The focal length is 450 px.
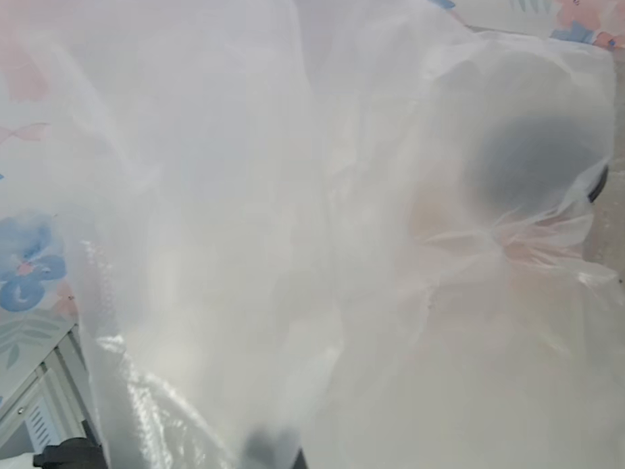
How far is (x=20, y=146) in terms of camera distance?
569 mm

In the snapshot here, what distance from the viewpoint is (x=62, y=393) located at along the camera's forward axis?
67.2cm

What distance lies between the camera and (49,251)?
25.70 inches

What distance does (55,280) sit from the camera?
678 millimetres

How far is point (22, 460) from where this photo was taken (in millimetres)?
431

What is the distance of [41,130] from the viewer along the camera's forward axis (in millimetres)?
578

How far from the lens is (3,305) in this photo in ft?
2.102
